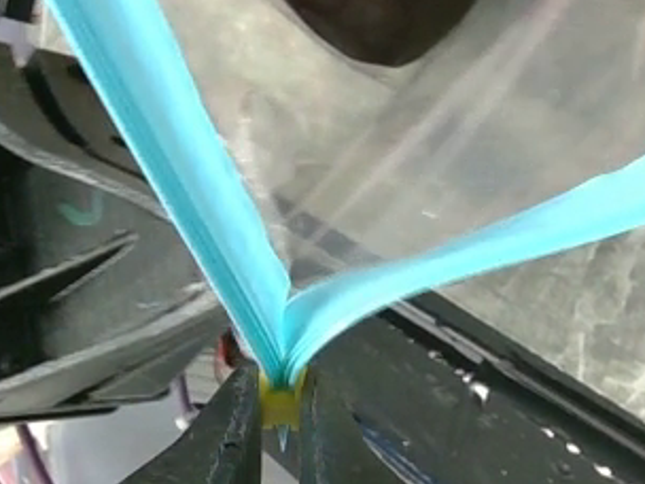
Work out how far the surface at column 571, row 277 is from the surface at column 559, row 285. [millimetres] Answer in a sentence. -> That's roughly 7 millimeters.
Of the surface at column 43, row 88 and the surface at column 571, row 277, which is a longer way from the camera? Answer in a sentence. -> The more distant is the surface at column 571, row 277.
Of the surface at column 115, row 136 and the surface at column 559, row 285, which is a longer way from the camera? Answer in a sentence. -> The surface at column 559, row 285 is further away.
